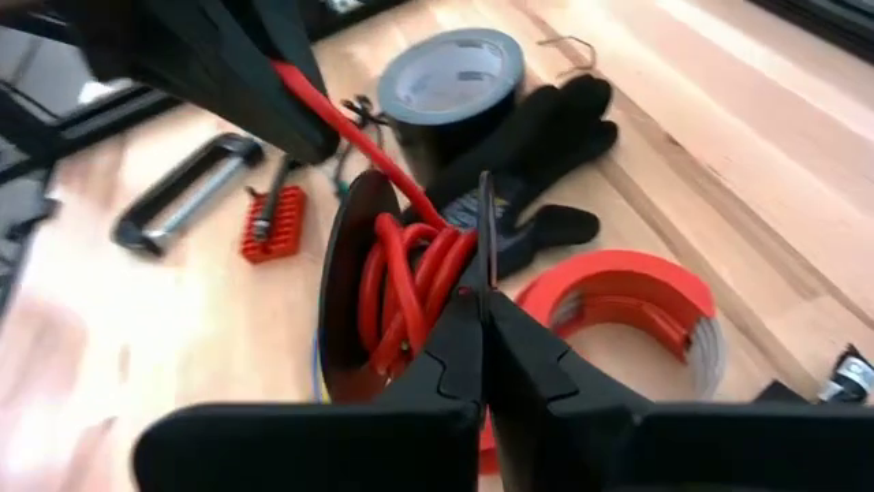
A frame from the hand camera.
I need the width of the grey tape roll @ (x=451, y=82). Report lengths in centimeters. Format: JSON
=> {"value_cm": 11}
